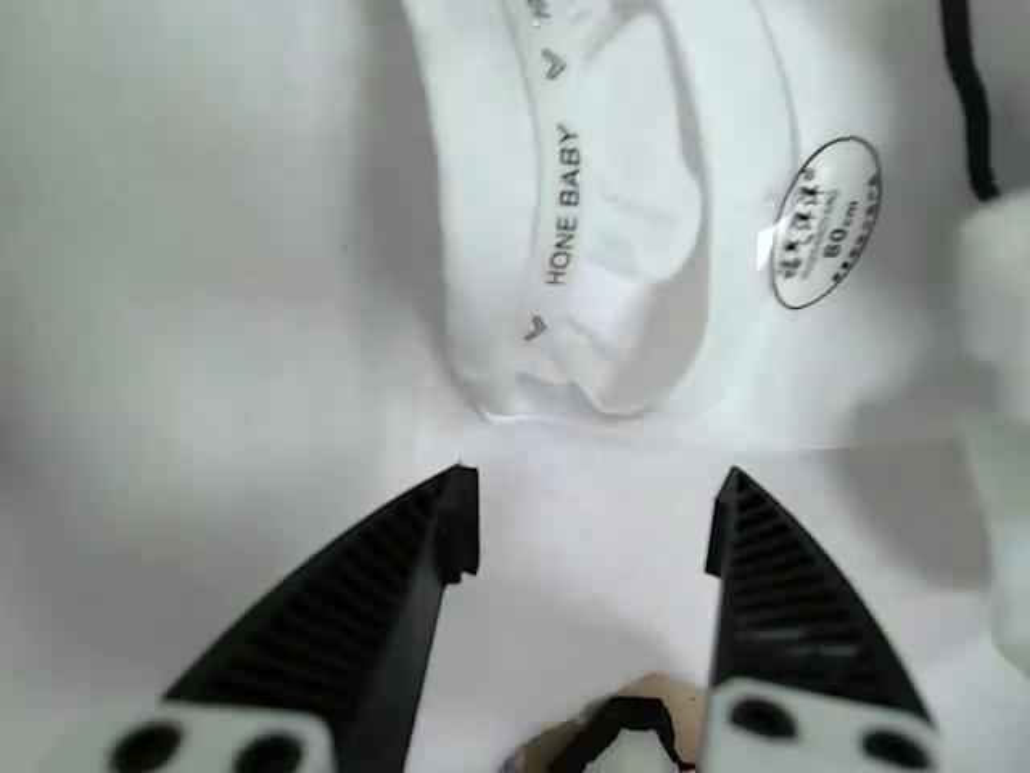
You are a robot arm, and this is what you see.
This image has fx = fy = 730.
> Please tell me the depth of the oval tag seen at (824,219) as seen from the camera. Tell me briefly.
About 0.153 metres from the camera.
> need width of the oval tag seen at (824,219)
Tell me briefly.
Best guess: 0.020 metres.
